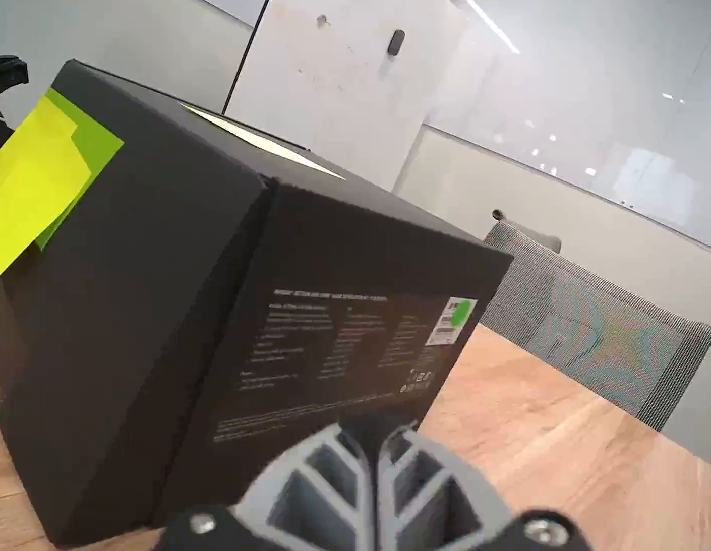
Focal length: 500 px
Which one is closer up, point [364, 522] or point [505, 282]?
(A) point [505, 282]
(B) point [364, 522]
(B) point [364, 522]
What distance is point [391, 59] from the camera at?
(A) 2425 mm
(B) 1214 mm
(A) 2425 mm
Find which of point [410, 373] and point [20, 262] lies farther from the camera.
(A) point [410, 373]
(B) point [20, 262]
(A) point [410, 373]
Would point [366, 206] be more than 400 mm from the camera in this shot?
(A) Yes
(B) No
(B) No
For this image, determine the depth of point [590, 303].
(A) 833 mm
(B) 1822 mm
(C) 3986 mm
(A) 833 mm
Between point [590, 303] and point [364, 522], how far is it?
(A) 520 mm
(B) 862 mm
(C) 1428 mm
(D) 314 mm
(B) 862 mm
